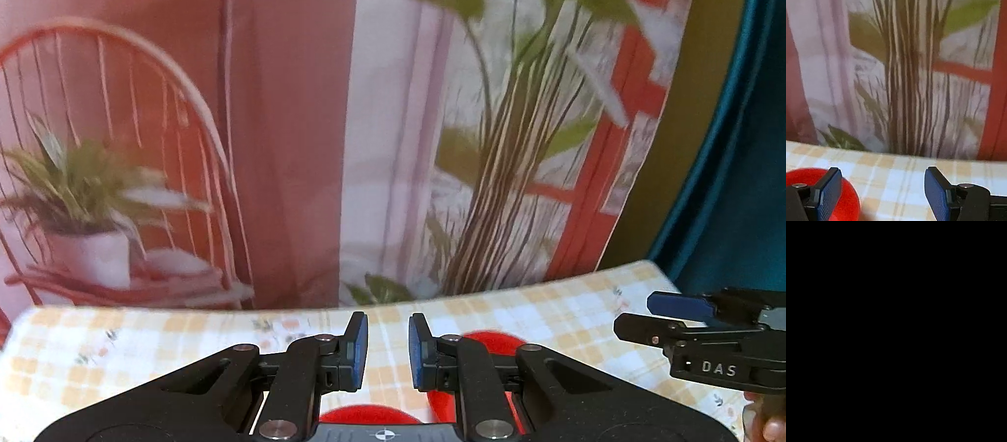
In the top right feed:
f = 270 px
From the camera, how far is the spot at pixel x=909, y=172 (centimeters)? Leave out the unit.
34.8

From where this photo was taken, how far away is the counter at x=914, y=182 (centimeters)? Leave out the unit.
33.2

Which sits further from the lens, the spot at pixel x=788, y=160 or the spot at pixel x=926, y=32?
spot at pixel x=788, y=160

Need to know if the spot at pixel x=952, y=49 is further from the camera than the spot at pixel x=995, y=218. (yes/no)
yes

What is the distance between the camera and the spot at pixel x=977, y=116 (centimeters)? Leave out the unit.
36.0

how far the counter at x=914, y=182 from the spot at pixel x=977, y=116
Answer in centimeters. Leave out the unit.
12.2

